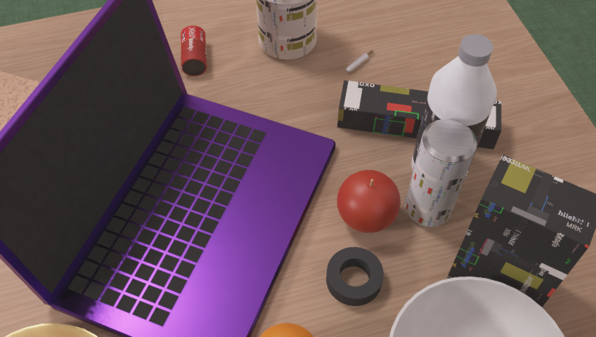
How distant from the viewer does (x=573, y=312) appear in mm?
685

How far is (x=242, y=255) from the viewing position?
708mm

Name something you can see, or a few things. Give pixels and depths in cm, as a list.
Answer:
- box (527, 230): 57.1 cm
- can (439, 171): 64.9 cm

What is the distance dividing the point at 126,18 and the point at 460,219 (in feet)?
1.39

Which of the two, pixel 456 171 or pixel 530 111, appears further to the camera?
pixel 530 111

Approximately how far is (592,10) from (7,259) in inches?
69.85

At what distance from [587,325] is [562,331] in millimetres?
28

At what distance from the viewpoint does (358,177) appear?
0.71 meters

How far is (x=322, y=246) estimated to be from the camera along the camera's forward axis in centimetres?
72.7

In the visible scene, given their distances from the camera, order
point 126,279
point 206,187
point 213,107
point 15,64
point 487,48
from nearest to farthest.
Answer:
point 487,48 < point 126,279 < point 206,187 < point 213,107 < point 15,64

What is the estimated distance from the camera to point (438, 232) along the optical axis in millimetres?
738

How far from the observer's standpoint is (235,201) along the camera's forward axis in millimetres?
746

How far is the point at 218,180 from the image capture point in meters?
0.76

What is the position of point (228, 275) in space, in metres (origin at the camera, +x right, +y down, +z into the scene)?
(-0.073, 0.112, 0.694)

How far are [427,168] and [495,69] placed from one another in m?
0.29

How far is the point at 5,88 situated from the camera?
74.1cm

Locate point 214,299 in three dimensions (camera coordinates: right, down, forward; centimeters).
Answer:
(-8.6, 13.5, 67.9)
